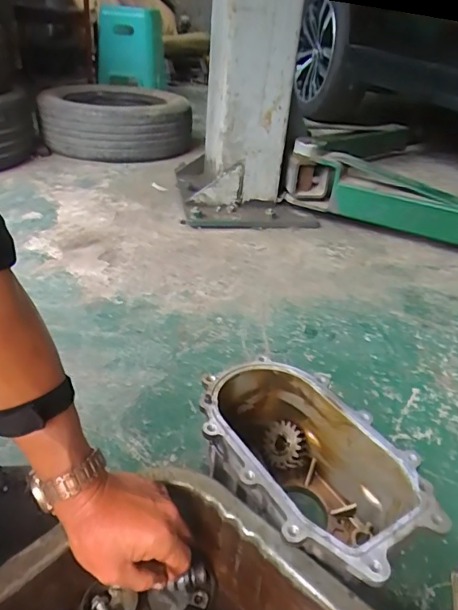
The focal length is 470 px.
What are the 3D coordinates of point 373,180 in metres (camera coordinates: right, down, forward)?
(0.358, -0.307, 1.171)

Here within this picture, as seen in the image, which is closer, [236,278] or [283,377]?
[283,377]

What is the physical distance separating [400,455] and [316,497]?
0.137 metres

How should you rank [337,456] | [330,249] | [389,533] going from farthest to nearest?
[330,249] > [337,456] > [389,533]

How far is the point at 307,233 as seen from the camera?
1.240 metres

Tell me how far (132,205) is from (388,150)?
1111mm

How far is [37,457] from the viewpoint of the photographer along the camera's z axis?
37.3 centimetres

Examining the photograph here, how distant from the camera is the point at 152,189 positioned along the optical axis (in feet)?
4.504

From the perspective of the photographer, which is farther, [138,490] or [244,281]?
[244,281]

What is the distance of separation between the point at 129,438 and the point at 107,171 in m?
1.113

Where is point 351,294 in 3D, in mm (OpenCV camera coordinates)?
(256, -23, 989)

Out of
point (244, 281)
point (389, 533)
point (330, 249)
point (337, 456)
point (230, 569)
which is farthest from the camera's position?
point (330, 249)

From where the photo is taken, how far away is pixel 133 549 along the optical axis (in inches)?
15.22

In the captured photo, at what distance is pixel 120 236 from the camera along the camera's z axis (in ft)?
3.660

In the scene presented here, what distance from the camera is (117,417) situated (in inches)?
26.20

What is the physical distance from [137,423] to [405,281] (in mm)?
694

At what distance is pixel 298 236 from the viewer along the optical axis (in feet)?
3.869

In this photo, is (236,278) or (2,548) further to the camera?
(236,278)

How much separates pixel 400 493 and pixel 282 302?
0.514 meters

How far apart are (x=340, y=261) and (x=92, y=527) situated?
871 mm

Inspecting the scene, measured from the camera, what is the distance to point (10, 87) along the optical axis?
1.385 m

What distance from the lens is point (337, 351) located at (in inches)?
32.40

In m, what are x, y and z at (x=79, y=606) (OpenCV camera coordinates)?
(-0.140, 0.284, 0.445)
